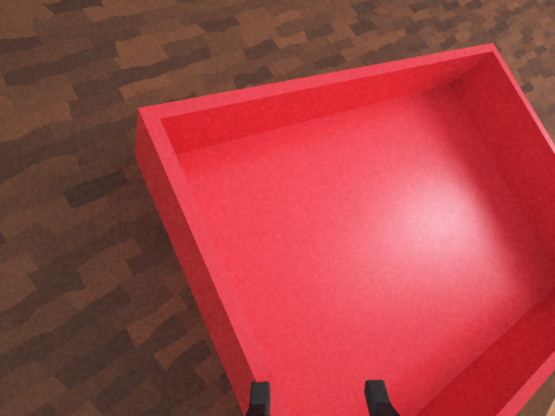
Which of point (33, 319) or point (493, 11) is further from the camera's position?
point (493, 11)

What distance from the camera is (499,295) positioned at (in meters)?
0.296

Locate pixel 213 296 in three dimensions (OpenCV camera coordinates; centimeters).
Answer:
(-3.0, 4.2, 16.9)

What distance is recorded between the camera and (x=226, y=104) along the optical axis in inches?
7.60

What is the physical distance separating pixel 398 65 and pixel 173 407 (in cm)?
26.1

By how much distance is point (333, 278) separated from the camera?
0.790ft

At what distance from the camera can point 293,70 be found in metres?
0.290

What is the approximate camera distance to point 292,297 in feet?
0.740

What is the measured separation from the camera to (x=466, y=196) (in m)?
0.319

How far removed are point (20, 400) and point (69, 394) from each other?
0.065 feet

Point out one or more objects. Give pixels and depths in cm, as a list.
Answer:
- bin (366, 234): 26.3 cm

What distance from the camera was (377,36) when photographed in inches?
13.64

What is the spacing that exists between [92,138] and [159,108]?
62mm

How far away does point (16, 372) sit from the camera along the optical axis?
0.165 metres

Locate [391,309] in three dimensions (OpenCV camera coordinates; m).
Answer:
(0.080, 0.071, 0.251)

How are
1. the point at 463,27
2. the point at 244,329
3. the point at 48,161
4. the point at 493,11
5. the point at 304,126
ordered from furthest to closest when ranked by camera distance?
the point at 493,11
the point at 463,27
the point at 304,126
the point at 48,161
the point at 244,329

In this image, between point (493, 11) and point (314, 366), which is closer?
point (314, 366)

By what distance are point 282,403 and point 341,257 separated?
0.114m
